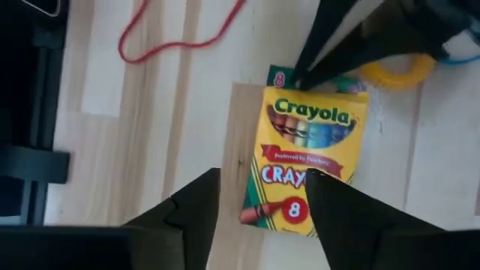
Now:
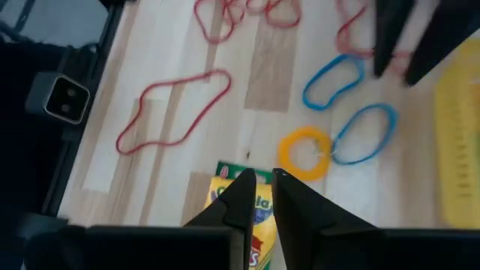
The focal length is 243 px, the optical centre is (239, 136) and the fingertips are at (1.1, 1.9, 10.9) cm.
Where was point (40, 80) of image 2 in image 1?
out of view
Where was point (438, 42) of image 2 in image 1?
out of view
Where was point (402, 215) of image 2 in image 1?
out of view
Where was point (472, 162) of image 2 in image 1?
out of view
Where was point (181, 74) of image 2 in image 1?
out of view
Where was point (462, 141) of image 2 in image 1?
out of view
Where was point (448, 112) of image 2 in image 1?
out of view
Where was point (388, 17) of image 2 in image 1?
out of view
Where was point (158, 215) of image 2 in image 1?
[193, 142]
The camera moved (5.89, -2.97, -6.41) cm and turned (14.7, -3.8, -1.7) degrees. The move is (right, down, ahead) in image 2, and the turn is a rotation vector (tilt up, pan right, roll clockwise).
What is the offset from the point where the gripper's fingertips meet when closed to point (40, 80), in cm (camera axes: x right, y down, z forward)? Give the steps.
In image 1: out of view, so can't triangulate
Estimated depth ≈ 24.5 cm
Right of the camera ≈ -20.3 cm
Down from the camera ≈ -5.7 cm
Offset = (right, down, depth) - fingertips = (-20.3, -5.7, 24.5) - (1.1, 1.9, 10.9) = (-21.4, -7.6, 13.6) cm
Would the fingertips close on that exact spot? no
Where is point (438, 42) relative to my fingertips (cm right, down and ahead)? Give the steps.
In image 1: out of view, so can't triangulate
Estimated depth ≈ 15.0 cm
Right of the camera ≈ 12.4 cm
Down from the camera ≈ -5.9 cm
Offset = (right, down, depth) - fingertips = (12.4, -5.9, 15.0) - (1.1, 1.9, 10.9) = (11.3, -7.8, 4.1) cm
Would the fingertips close on that exact spot? no
